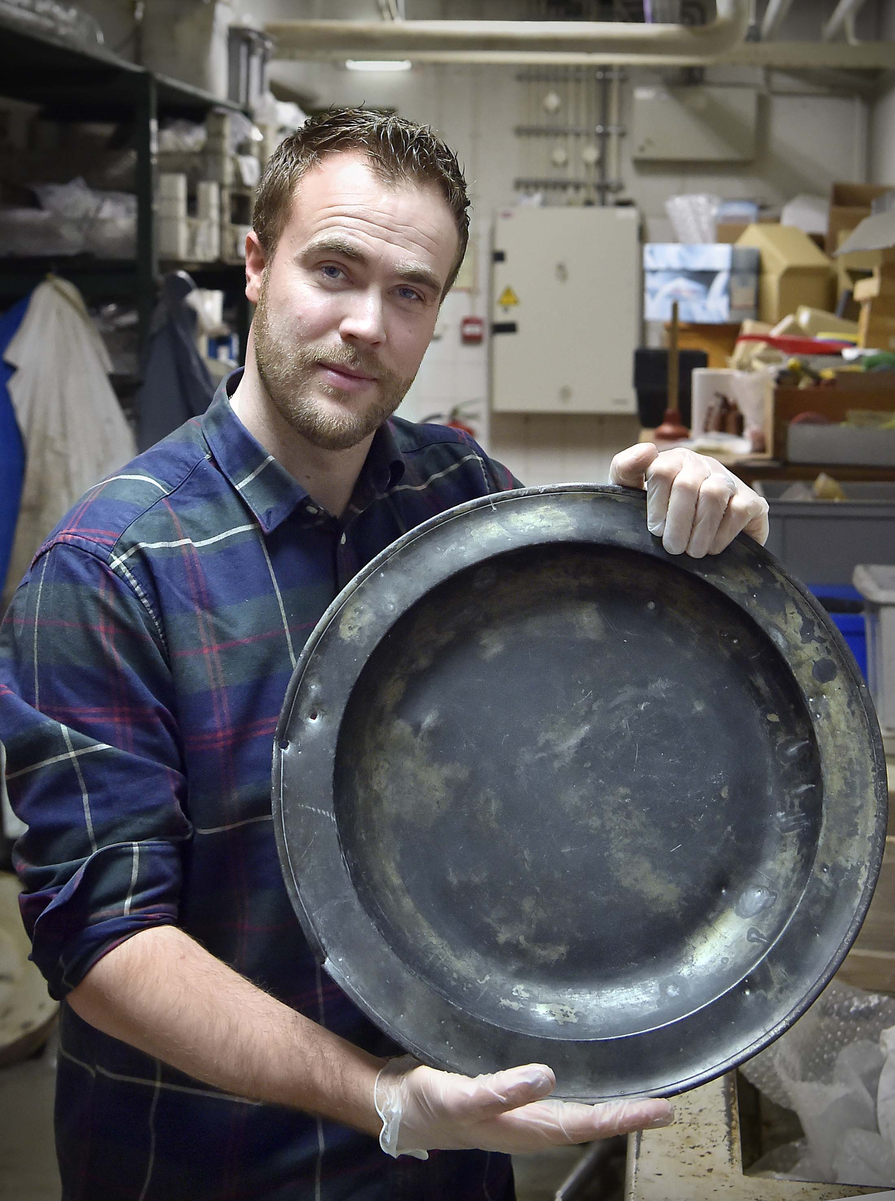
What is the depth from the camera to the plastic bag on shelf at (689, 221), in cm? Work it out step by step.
Edge pixels: (664, 204), (720, 204)
Real span parallel to the image plane ~ 31.4 cm
Span in the image = 720 - 664 = 56 px
Focal length ~ 1040 px
Distance from the camera = focal length * real span / span in the image = 1040 * 31.4 / 56 = 583.1 cm
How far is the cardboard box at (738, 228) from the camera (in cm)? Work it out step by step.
Edge pixels: (716, 228), (778, 223)
Real span parallel to the image plane ~ 34.4 cm
Span in the image = sqrt((778 - 716)**2 + (228 - 223)**2) = 62 px
Distance from the camera = focal length * real span / span in the image = 1040 * 34.4 / 62 = 577.0 cm
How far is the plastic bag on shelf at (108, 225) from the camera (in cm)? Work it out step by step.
Edge pixels: (111, 191), (111, 258)
Real span parallel to the image plane ~ 19.3 cm
Span in the image = 258 - 191 = 67 px
Distance from the camera = focal length * real span / span in the image = 1040 * 19.3 / 67 = 299.6 cm
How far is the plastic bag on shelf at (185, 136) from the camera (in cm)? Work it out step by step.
Edge pixels: (157, 136), (207, 136)
Real span parallel to the image plane ~ 16.0 cm
Span in the image = 207 - 157 = 50 px
Distance from the camera = focal length * real span / span in the image = 1040 * 16.0 / 50 = 332.8 cm
